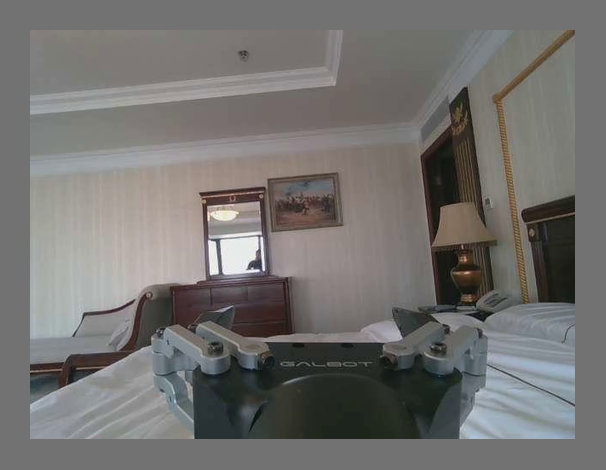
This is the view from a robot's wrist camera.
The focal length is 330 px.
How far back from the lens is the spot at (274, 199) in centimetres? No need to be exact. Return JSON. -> {"answer_cm": 361}
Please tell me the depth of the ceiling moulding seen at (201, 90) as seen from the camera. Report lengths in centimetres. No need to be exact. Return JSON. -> {"answer_cm": 274}
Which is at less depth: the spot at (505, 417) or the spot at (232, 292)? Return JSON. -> {"answer": "spot at (505, 417)"}
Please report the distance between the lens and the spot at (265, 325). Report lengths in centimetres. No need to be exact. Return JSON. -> {"answer_cm": 306}
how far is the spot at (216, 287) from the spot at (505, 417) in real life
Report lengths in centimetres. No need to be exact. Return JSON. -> {"answer_cm": 279}
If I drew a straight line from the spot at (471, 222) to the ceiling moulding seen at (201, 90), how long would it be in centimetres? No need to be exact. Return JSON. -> {"answer_cm": 231}
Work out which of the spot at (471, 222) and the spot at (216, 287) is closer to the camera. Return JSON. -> {"answer": "spot at (471, 222)"}
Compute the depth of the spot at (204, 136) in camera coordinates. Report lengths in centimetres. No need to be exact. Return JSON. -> {"answer_cm": 350}
